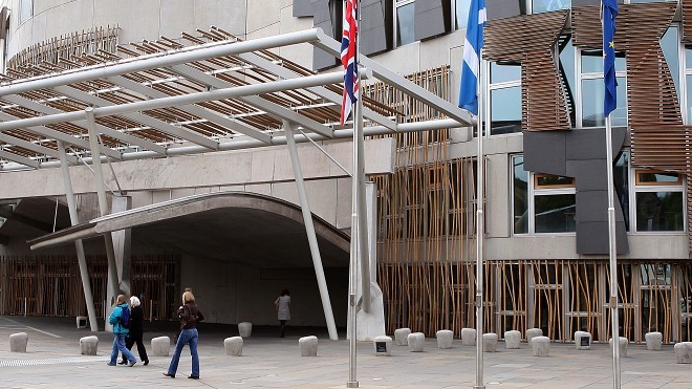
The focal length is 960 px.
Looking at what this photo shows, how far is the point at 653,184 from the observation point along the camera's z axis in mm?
26886

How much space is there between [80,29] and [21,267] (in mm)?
11852

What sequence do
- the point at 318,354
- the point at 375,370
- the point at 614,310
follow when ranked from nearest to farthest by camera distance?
1. the point at 614,310
2. the point at 375,370
3. the point at 318,354

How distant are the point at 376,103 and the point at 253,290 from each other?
13.9 meters

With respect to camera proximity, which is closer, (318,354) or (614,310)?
(614,310)

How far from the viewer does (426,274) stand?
98.0ft

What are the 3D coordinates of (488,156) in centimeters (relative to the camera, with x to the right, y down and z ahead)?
(430, -114, 2892)

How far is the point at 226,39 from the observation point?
23.7m

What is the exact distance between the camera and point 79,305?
1731 inches

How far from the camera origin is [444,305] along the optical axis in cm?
2945

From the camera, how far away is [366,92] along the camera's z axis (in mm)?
32081

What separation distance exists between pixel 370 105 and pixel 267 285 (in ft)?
42.1

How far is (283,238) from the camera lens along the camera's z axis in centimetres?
3112

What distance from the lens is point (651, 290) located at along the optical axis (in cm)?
2675

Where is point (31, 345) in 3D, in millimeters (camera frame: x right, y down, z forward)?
(-8558, 4114, 26107)

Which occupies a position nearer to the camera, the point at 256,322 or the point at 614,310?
the point at 614,310

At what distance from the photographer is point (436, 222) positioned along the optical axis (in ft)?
97.8

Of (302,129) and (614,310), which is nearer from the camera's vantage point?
(614,310)

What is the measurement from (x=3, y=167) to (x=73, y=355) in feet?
67.6

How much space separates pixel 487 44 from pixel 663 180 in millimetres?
6452

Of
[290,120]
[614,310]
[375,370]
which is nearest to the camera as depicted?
[614,310]

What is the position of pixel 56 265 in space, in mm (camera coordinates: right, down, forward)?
(-13696, 3367, 45204)

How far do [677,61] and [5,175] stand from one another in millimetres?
28379
